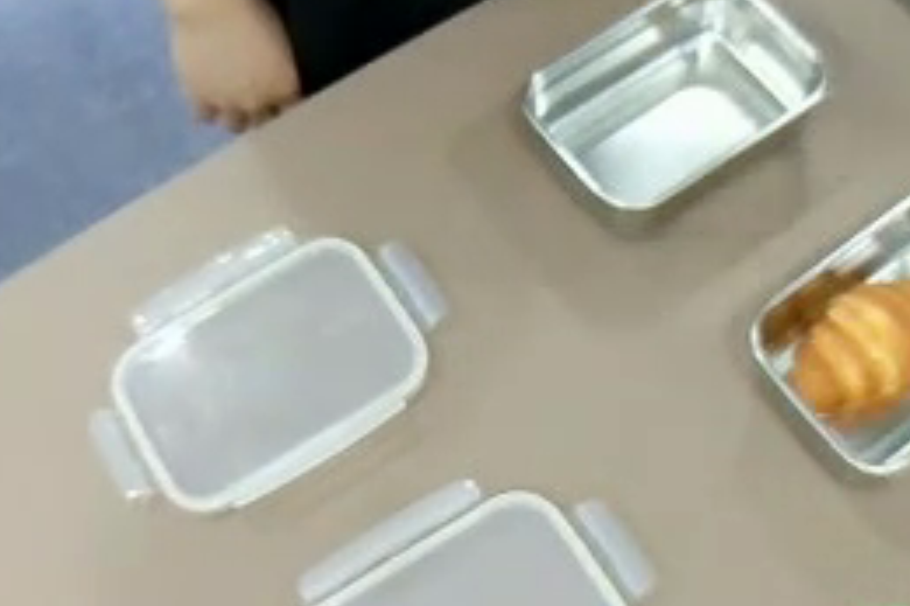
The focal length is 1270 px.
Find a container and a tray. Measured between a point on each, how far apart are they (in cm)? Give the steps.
Container: pixel (281, 355), depth ~ 79.4 cm
Tray: pixel (701, 75), depth ~ 88.1 cm
Offset across the image ~ 34.3 cm
Depth offset = 88.1 - 79.4 = 8.7 cm
Total distance = sqrt(offset across the image**2 + depth offset**2) = sqrt(34.3**2 + 8.7**2) = 35.4 cm
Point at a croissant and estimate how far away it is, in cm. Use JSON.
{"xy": [880, 341], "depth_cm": 73.1}
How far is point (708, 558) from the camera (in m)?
0.73
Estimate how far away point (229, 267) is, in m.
0.82
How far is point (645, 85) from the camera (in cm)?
87.2
